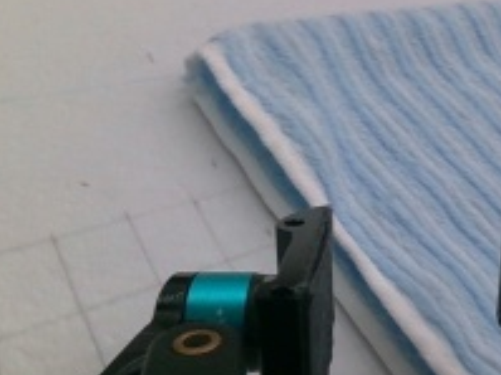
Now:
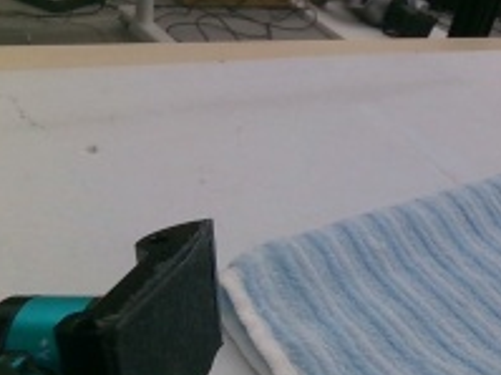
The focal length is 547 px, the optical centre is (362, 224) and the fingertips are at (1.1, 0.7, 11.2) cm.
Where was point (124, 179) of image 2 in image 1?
out of view
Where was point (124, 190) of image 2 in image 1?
out of view
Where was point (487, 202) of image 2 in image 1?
out of view
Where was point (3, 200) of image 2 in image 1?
out of view
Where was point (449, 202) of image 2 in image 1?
[461, 15]
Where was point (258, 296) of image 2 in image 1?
[243, 71]
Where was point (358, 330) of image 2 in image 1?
[349, 126]
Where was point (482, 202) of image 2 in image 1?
[498, 21]
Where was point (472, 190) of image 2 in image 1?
[489, 6]
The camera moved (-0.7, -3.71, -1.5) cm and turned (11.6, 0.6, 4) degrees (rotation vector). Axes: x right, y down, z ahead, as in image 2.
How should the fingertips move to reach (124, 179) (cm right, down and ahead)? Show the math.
Same point in image 1: out of view, so can't triangulate
Estimated depth ≈ 26.2 cm
Right of the camera = (x − centre x) × depth ÷ focal length = (124 − 362) × 26.2 ÷ 547 = -11.4 cm
Down from the camera = (y − centre y) × depth ÷ focal length = (179 − 224) × 26.2 ÷ 547 = -2.2 cm
From the fingertips = (right, down, depth) − fingertips = (-11.4, -2.2, 26.2) − (1.1, 0.7, 11.2) = (-12.5, -2.9, 15.0) cm
If I closed now, would that point be between the fingertips? no
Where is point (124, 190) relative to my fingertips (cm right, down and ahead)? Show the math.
Same point in image 1: out of view, so can't triangulate
Estimated depth ≈ 25.7 cm
Right of the camera = (x − centre x) × depth ÷ focal length = (124 − 362) × 25.7 ÷ 547 = -11.2 cm
Down from the camera = (y − centre y) × depth ÷ focal length = (190 − 224) × 25.7 ÷ 547 = -1.6 cm
From the fingertips = (right, down, depth) − fingertips = (-11.2, -1.6, 25.7) − (1.1, 0.7, 11.2) = (-12.3, -2.3, 14.5) cm
If I closed now, would that point be between the fingertips? no
